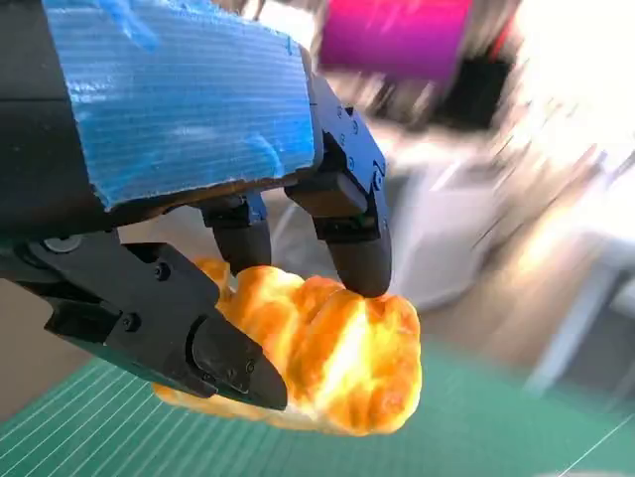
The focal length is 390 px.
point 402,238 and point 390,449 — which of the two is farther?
point 402,238

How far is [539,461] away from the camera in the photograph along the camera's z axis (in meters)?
0.27

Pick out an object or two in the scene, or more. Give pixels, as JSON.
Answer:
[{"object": "bread", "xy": [322, 353]}]

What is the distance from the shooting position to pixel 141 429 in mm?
235

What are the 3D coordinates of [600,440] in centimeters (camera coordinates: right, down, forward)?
(21.7, 15.2, 29.4)

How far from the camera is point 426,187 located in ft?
4.05

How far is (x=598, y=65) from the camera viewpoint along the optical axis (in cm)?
260.5

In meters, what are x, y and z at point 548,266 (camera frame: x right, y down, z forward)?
(1.437, 0.159, 2.394)

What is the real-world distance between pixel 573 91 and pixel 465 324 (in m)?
2.06

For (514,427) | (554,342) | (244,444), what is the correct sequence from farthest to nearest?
1. (554,342)
2. (514,427)
3. (244,444)

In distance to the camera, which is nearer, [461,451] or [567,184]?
[461,451]

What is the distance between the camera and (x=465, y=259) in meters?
1.73

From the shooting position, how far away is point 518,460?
265 millimetres

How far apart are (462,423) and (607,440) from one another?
116 millimetres

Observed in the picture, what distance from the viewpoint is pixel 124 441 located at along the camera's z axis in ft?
0.74

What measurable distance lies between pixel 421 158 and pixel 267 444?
3.619 feet

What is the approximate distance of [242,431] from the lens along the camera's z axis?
0.808 feet

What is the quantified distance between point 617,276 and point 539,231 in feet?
6.44
